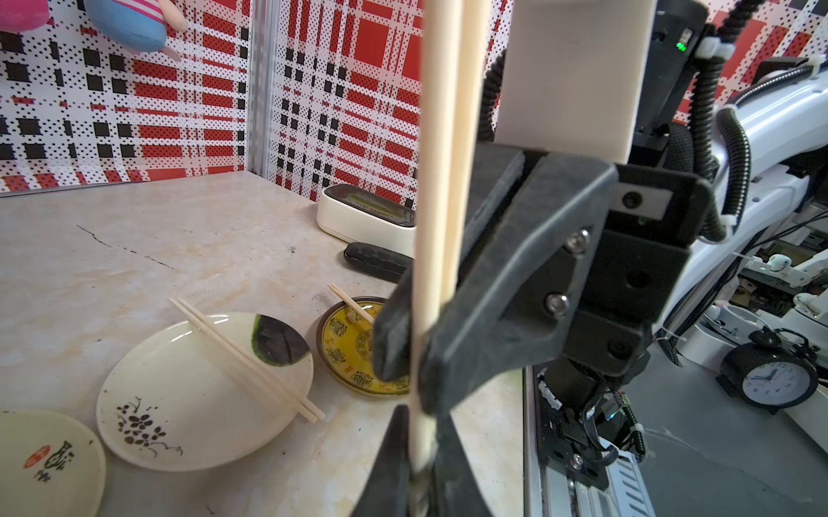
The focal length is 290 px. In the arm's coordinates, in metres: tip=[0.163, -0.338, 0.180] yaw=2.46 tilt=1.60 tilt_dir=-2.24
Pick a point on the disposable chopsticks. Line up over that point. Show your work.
Disposable chopsticks: at (442, 134)
Spot straight below the gripper: (418, 420)
Offset right in the picture ≈ -0.022 m, after correcting for the viewing angle (in raw pixels, the point is right of the landing spot)
Offset up in the picture ≈ -0.015 m, after correcting for the viewing angle (in raw pixels, the point is above the landing spot)
Picture right, in the arm's axes = (cos(yaw), sin(yaw)) = (cos(2.46), sin(2.46)) = (-0.777, 0.630)
Picture up, in the arm's axes = (-sin(yaw), cos(yaw)) = (-0.630, -0.777)
Move = offset right × picture right + offset up × picture up = -0.022 × (-0.777, 0.630) + (-0.015) × (-0.630, -0.777) = (0.027, -0.002) m
New position = tip + move = (0.163, -0.338) + (0.027, -0.002) = (0.190, -0.340) m
Length of the move = √(0.027² + (-0.002)²) = 0.027 m
Lined up to begin with (within 0.02 m)? 0.027 ≥ 0.02, so no
